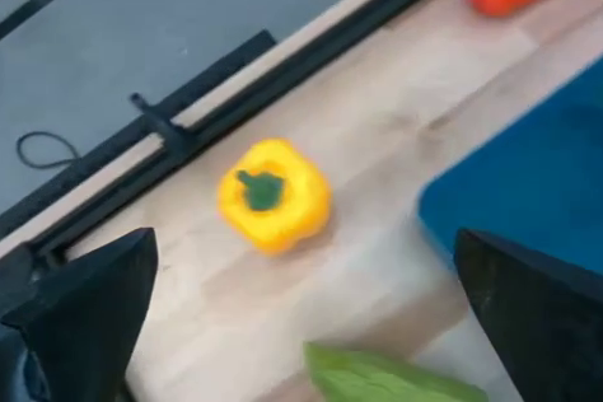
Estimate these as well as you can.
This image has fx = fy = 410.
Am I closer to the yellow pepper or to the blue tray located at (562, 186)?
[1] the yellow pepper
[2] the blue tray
1
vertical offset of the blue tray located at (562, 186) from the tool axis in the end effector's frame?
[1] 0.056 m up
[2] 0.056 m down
2
